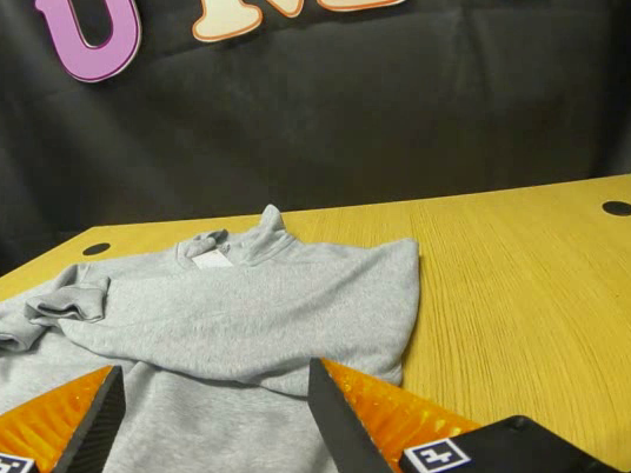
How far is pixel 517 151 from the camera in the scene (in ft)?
1.788

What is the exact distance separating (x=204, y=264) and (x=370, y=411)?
390 millimetres

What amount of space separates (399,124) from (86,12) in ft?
2.066

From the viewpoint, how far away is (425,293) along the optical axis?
0.345m

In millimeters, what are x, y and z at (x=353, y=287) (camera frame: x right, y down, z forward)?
(39, 56, 364)

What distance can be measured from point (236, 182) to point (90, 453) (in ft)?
1.969

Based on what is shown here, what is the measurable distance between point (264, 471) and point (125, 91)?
689mm

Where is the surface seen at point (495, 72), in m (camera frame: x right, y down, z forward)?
(0.306, -0.274, 0.498)

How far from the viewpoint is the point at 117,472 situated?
165 millimetres

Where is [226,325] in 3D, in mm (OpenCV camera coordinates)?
(-76, 91, 324)

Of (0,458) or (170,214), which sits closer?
(0,458)

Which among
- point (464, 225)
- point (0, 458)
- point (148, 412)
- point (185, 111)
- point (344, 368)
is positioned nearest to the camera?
point (0, 458)

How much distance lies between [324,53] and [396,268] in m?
0.391

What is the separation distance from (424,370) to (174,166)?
574mm

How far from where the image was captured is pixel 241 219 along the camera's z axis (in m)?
0.654

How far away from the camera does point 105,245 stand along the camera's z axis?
0.627 metres

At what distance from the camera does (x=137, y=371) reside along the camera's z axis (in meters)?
0.273

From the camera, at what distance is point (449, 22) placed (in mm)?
477

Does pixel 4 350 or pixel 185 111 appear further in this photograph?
pixel 185 111

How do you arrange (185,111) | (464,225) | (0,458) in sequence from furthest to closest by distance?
(185,111)
(464,225)
(0,458)

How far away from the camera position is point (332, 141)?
590 mm

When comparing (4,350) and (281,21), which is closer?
(4,350)

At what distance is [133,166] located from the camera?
646mm
